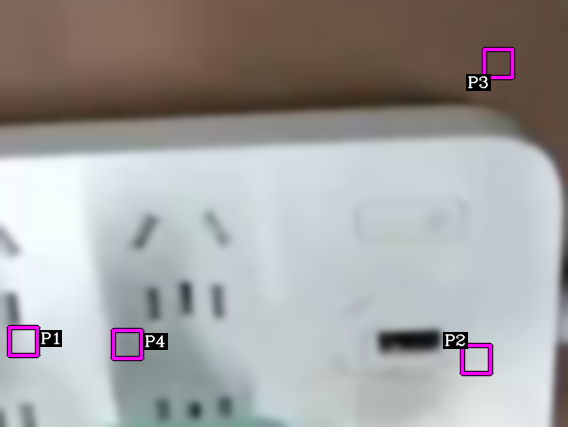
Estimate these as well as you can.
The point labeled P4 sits 17.0 centimetres from the camera.
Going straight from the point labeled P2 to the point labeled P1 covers 9.1 centimetres.
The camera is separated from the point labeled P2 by 17.3 centimetres.
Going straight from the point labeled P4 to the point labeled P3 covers 9.7 centimetres.
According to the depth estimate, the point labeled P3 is 18.3 centimetres from the camera.
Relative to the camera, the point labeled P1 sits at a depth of 17.0 centimetres.
